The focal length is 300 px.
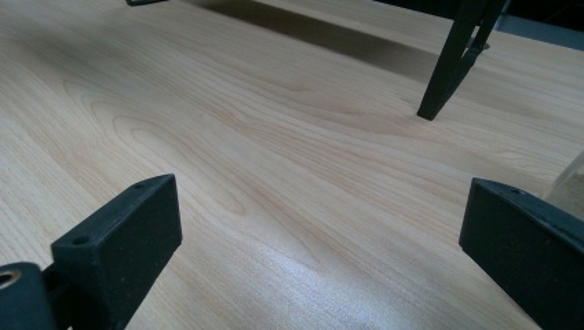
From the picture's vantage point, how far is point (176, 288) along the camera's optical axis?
0.092 metres

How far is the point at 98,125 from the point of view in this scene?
5.81 inches

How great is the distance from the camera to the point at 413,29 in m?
0.293

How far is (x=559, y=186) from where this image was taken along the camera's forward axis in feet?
0.276

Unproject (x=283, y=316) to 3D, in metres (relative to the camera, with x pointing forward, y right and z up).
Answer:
(0.088, -0.002, -0.045)

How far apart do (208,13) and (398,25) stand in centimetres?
18.9

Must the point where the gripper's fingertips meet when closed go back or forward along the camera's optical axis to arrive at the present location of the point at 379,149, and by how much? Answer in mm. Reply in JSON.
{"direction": "forward", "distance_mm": 38}

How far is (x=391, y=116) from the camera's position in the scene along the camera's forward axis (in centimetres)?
17.3

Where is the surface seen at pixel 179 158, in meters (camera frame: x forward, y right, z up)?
(0.134, -0.050, 0.003)

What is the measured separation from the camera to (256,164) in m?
0.135

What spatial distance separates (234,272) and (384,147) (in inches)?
3.78

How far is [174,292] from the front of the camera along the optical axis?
3.58 inches

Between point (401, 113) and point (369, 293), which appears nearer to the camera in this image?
point (369, 293)

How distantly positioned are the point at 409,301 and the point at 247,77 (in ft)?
0.518

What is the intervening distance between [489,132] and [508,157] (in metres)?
0.021

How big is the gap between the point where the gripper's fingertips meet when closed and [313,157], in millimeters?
32

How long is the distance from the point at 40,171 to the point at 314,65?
6.74 inches

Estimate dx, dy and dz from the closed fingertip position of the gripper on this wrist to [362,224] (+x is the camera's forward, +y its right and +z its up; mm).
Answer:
(3, 19, -14)

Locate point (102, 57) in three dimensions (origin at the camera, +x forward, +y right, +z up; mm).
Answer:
(203, -129, 75)

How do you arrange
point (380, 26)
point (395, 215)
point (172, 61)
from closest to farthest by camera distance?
point (395, 215) < point (172, 61) < point (380, 26)

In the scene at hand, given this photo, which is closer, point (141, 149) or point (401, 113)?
point (141, 149)

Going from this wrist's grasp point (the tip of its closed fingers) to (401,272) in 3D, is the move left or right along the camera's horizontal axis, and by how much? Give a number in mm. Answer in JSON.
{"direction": "right", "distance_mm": 29}

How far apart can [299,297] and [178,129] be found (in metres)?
0.101

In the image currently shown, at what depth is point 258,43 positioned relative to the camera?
24.0 cm

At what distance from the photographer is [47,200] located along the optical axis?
0.370ft

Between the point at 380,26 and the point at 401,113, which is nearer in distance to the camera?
the point at 401,113

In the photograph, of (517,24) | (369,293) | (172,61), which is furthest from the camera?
(517,24)
